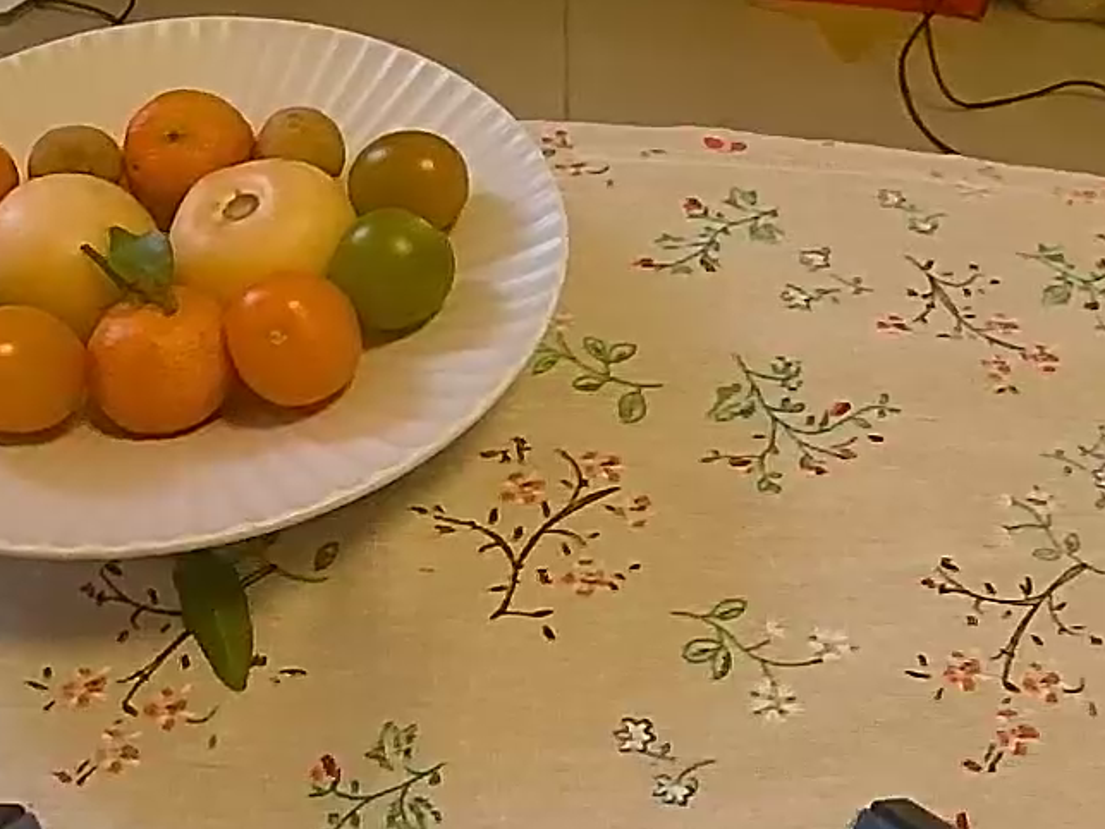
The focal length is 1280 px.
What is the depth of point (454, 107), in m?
0.35
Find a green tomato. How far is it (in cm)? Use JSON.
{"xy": [396, 262], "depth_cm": 30.2}
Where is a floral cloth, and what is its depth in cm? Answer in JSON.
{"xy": [1093, 518], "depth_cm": 30.3}
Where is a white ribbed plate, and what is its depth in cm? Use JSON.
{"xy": [91, 494], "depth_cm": 27.7}
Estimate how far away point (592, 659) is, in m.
0.28
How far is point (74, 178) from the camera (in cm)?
32.1
